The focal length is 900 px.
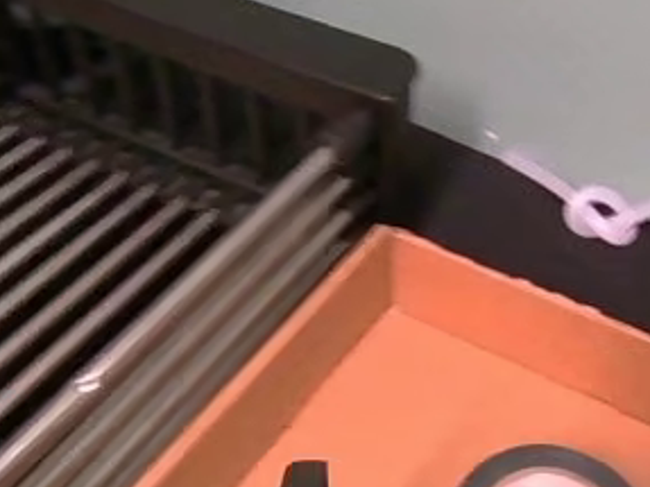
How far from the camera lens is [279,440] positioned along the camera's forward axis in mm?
306

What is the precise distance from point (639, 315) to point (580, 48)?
11.1 centimetres

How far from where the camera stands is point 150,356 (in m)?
0.251

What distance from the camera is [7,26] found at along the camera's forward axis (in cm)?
41.4

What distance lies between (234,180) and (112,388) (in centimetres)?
15.2

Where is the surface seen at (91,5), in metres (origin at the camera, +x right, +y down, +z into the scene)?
(-0.089, -0.093, 0.366)

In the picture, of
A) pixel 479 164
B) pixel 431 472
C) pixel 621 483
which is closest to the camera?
pixel 621 483

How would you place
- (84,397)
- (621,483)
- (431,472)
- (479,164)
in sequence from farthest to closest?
(479,164) > (431,472) > (621,483) > (84,397)

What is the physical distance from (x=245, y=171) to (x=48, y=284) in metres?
0.087

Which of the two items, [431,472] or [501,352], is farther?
[501,352]

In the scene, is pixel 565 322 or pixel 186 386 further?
pixel 565 322

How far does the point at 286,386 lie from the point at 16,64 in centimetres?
21.7

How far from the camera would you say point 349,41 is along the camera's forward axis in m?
0.326

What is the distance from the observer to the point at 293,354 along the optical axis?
295mm

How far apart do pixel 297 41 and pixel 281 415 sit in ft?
0.435

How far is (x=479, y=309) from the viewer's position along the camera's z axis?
1.040 ft

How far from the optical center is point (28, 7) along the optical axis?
0.394 meters

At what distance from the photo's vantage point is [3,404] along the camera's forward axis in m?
0.312

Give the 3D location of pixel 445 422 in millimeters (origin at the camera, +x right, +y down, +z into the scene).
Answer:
(42, 62, 306)

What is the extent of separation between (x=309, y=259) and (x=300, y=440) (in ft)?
0.199

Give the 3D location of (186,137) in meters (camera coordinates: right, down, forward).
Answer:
(-0.057, -0.045, 0.392)

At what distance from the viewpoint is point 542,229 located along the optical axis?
0.376 metres

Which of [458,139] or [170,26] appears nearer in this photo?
[170,26]
